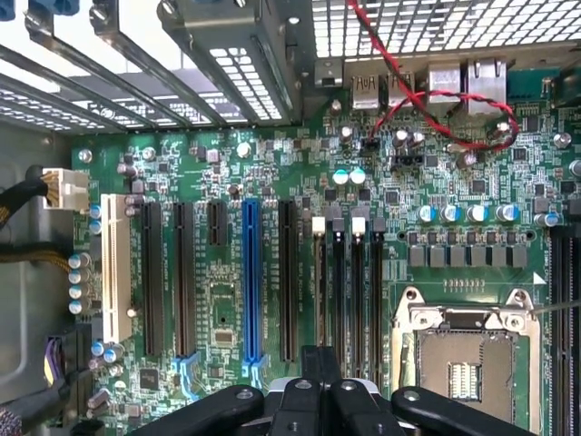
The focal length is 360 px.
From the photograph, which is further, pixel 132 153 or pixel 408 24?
pixel 132 153

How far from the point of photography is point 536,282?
19.0 cm

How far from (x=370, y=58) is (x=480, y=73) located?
5.1cm

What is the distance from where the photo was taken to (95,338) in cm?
21.7

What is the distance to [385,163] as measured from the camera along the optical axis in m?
0.199

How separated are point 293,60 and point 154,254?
0.134 meters

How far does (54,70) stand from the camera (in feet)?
0.421

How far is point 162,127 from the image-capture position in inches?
8.27

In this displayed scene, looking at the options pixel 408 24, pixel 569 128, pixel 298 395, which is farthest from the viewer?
pixel 569 128

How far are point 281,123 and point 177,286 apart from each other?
112 millimetres

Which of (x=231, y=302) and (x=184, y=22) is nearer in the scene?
(x=184, y=22)

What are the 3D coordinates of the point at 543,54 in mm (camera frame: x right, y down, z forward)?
(116, -77, 161)

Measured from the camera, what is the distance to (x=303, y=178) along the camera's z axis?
0.205m

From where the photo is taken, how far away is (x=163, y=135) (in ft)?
0.704

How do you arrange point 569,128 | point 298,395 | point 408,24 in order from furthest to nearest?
point 569,128, point 408,24, point 298,395

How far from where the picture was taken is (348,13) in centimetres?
12.9

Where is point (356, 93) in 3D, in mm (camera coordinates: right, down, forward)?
(34, -67, 184)

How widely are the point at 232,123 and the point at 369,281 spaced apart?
0.387 feet

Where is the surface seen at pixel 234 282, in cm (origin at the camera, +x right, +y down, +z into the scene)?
(-3.2, 3.5, 21.1)

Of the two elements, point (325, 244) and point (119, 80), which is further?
point (325, 244)

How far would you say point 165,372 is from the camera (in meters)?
0.217

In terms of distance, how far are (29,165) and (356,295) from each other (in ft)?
0.653

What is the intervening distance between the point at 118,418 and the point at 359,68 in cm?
24.7
